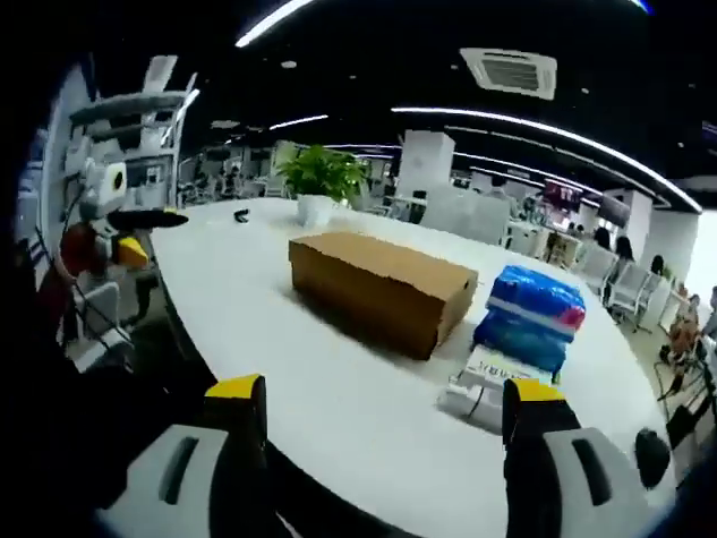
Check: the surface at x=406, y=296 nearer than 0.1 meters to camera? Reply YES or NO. NO
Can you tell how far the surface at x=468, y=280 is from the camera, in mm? Looks like 322 millimeters.
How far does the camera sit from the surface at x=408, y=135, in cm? 495.9 centimeters or so.
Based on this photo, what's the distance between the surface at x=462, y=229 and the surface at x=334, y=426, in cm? Roughly 121.0 centimeters in a straight line.
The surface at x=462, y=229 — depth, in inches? About 46.8 inches from the camera.
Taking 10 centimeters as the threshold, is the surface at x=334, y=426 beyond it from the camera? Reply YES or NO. YES
